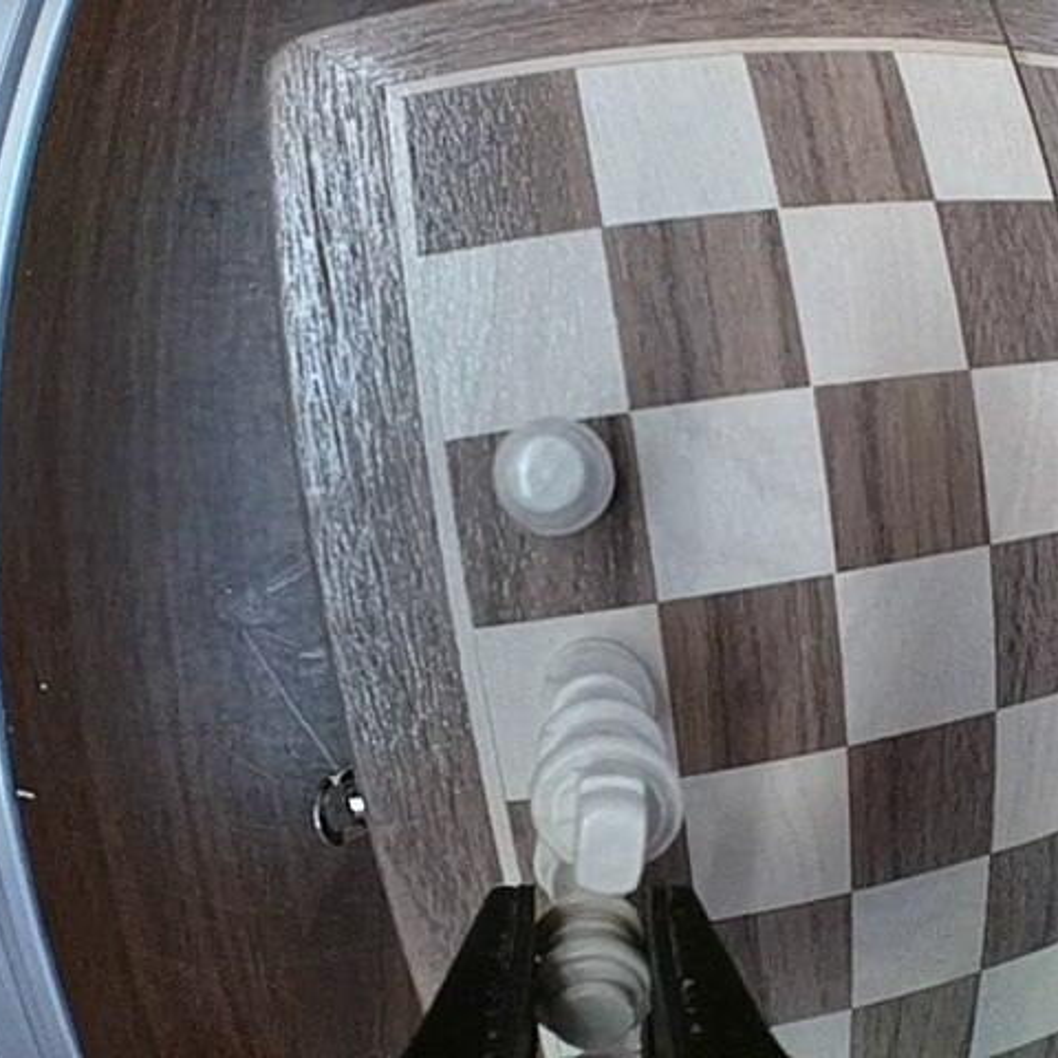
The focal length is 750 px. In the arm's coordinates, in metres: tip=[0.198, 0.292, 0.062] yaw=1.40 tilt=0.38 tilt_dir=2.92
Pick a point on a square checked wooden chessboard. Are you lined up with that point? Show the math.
Square checked wooden chessboard: at (907, 325)
Going straight down, the gripper lands at: (589, 924)
Gap right in the picture ≈ 0.056 m
Gap up in the picture ≈ 0.086 m
Picture right, in the arm's axes = (cos(yaw), sin(yaw)) = (cos(1.40), sin(1.40)) = (0.170, 0.985)
Picture up, in the arm's axes = (-sin(yaw), cos(yaw)) = (-0.985, 0.170)
Move = gap right · picture right + gap up · picture up = 0.056 · (0.170, 0.985) + 0.086 · (-0.985, 0.170) = (-0.075, 0.070) m
Target = tip + move = (0.198, 0.292) + (-0.075, 0.070) = (0.123, 0.362) m
Distance to move = √((-0.075)² + 0.070²) = 0.103 m
Lined up (within 0.02 m)? 0.103 ≥ 0.02, so no
